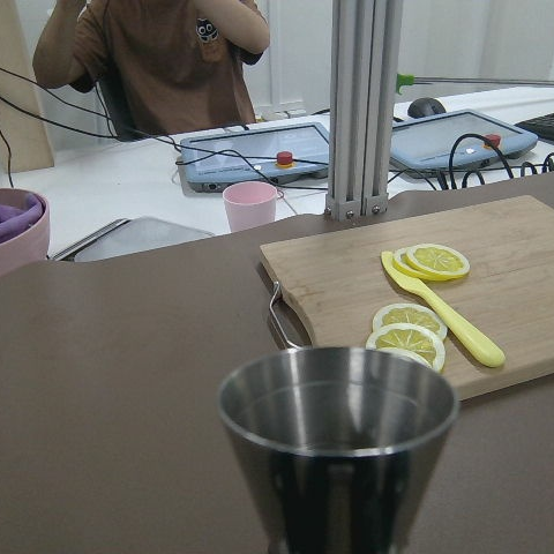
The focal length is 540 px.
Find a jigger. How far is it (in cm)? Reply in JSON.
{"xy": [337, 429], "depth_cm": 17.4}
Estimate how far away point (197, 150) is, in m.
1.020
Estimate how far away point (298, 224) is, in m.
0.598
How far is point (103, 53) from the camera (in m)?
1.369
